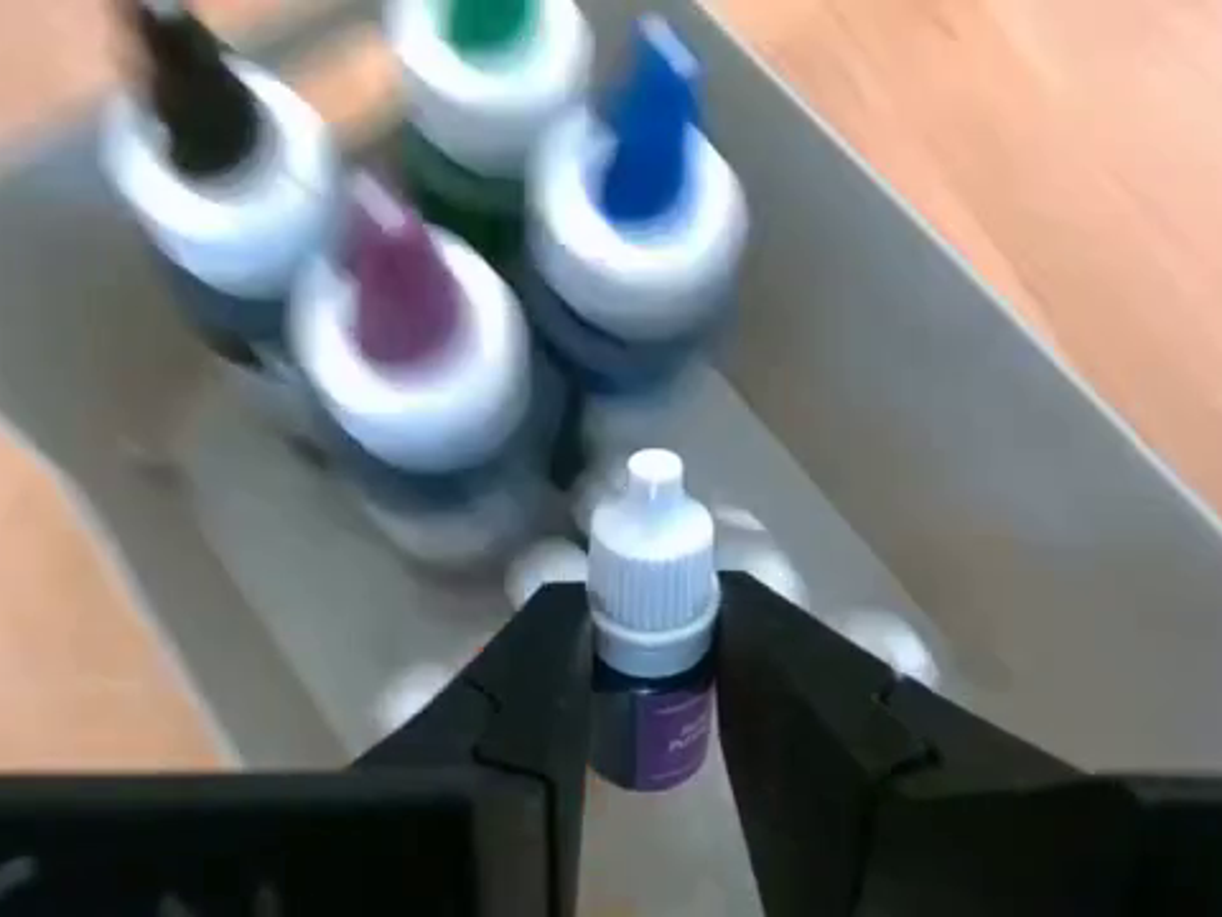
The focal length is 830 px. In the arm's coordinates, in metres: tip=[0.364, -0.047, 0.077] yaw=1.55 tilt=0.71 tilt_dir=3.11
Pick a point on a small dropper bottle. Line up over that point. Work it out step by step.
Small dropper bottle: pixel (647, 635)
Going straight down, the gripper lands at: (649, 602)
Error right in the image ≈ -0.002 m
Error up in the image ≈ -0.007 m
Image right, in the arm's axes = (cos(yaw), sin(yaw)) = (cos(1.55), sin(1.55)) = (0.021, 1.000)
Image up, in the arm's axes = (-sin(yaw), cos(yaw)) = (-1.000, 0.021)
Move = error right · image right + error up · image up = -0.002 · (0.021, 1.000) + (-0.007) · (-1.000, 0.021) = (0.007, -0.002) m
Target = tip + move = (0.364, -0.047) + (0.007, -0.002) = (0.371, -0.049) m
Distance to move = √(0.007² + (-0.002)²) = 0.007 m
Lined up before the move (within 0.02 m)? 0.007 < 0.02, so yes
